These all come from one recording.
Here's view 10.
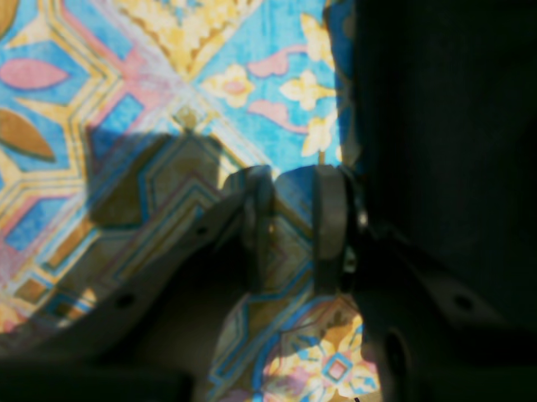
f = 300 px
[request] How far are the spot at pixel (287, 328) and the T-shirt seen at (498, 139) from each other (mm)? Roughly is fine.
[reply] 124
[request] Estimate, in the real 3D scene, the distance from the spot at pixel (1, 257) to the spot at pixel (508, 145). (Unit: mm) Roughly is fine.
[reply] 194
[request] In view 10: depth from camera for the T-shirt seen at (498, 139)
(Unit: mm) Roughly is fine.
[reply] 119
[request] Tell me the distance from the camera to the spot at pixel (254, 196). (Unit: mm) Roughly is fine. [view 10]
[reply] 93
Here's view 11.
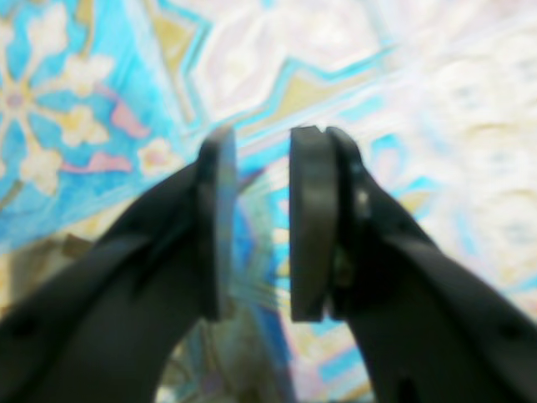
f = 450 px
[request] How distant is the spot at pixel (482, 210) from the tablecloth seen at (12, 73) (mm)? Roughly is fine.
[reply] 171
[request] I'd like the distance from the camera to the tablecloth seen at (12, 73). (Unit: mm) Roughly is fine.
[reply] 150
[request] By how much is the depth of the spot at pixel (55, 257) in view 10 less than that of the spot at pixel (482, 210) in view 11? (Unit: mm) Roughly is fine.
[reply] 58
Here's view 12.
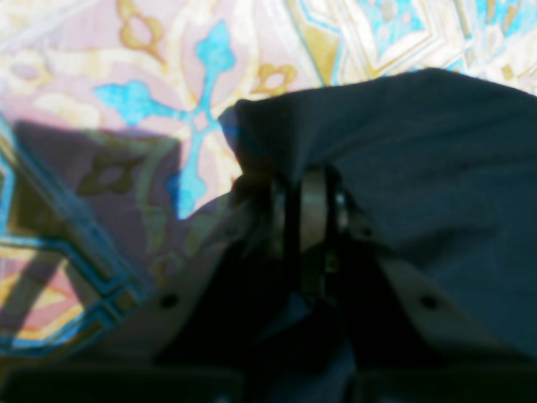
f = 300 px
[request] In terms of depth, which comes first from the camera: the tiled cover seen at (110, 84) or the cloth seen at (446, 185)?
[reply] tiled cover
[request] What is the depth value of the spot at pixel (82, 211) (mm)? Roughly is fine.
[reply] 101
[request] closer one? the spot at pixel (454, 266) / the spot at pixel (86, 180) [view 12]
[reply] spot at pixel (86, 180)
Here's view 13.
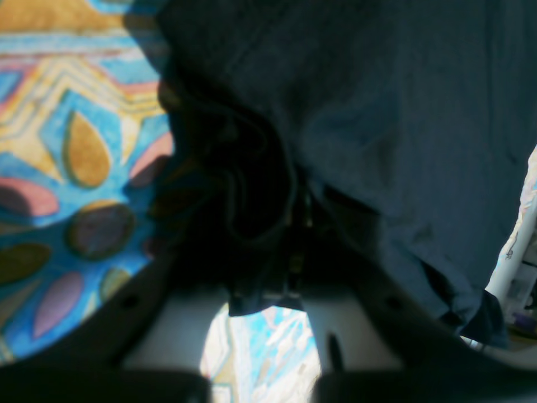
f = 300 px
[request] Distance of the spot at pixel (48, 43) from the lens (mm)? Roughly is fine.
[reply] 63
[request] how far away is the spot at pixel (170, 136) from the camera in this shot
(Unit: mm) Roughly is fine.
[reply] 83
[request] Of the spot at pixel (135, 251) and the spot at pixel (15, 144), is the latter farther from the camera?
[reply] no
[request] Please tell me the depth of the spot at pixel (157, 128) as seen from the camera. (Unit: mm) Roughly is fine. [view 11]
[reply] 154
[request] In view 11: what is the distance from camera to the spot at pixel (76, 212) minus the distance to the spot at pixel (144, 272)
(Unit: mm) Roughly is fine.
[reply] 72
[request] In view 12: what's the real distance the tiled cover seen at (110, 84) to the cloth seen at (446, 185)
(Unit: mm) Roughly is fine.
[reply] 138
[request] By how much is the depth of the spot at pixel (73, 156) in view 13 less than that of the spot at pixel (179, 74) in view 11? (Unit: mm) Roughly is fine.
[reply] 85
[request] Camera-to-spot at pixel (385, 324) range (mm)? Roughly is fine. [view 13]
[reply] 61
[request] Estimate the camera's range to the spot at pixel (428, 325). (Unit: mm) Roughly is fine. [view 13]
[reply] 61
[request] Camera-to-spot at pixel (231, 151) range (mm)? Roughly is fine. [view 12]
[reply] 106
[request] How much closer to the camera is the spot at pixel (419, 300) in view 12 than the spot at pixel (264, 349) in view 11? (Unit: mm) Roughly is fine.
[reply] 92
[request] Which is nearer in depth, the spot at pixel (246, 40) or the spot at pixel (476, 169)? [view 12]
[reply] spot at pixel (246, 40)
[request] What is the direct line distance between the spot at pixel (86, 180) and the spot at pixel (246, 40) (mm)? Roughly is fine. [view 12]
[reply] 68
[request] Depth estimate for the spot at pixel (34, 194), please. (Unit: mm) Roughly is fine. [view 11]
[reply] 149
